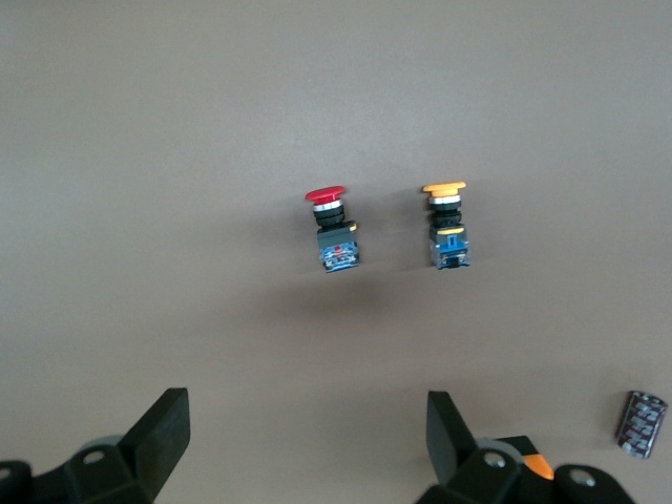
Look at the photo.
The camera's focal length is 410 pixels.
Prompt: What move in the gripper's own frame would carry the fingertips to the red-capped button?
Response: 0.001 m to the right, 0.089 m up and 0.219 m forward from the fingertips.

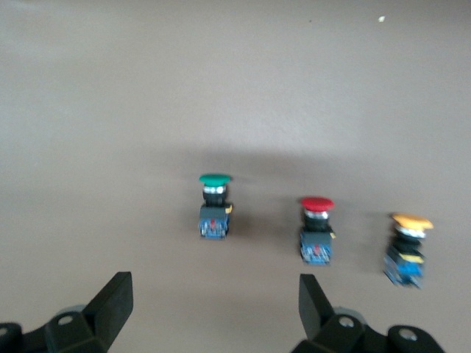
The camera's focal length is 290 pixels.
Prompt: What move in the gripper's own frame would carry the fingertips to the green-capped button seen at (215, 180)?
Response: 0.014 m to the left, 0.035 m up and 0.187 m forward from the fingertips.

